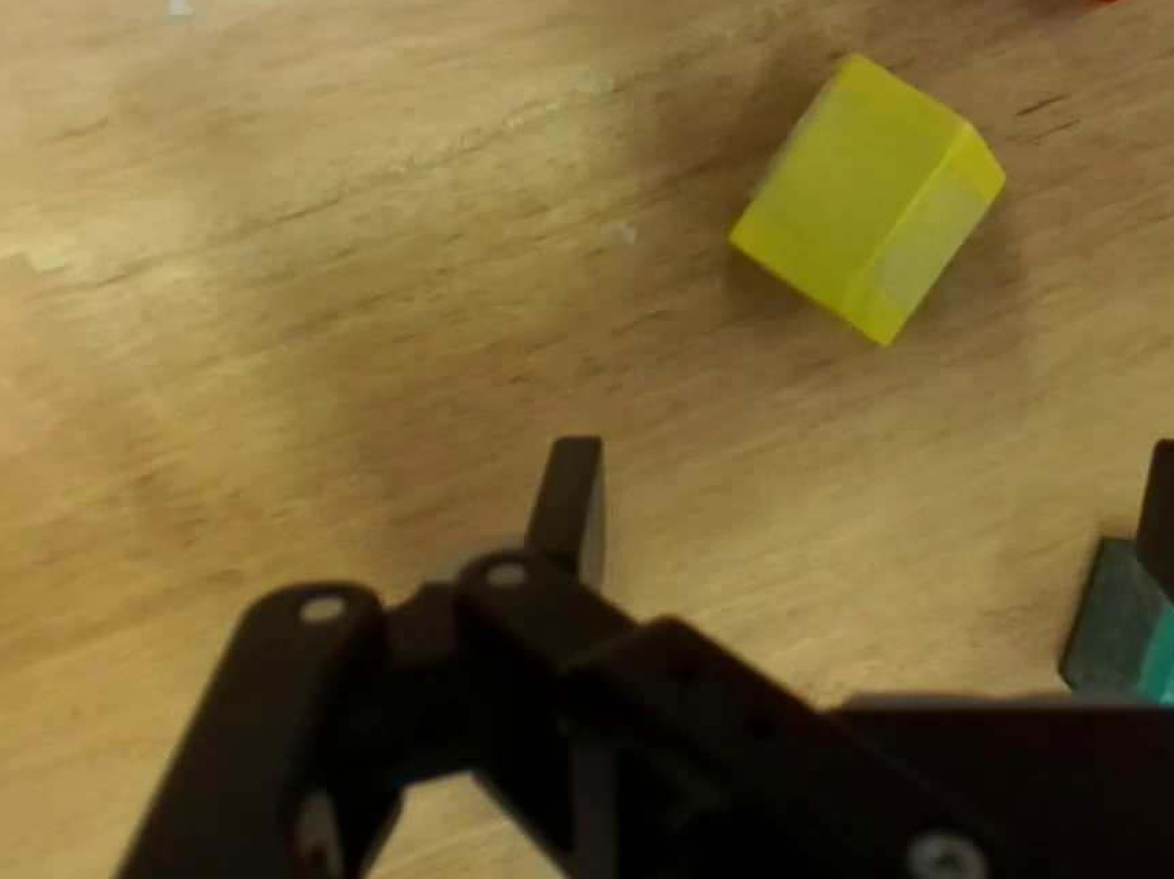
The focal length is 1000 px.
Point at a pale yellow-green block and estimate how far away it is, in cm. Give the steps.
Pixel: (884, 177)
Edges: (807, 295), (936, 101)
Apparent span = sqrt((936 - 807)^2 + (295 - 101)^2) = 233 px
True span ≈ 3.8 cm
Depth = focal length * true span / apparent span = 1000 * 3.8 / 233 = 16.3 cm
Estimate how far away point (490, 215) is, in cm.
20.1
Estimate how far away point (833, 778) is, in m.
0.07
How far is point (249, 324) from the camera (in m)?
0.20
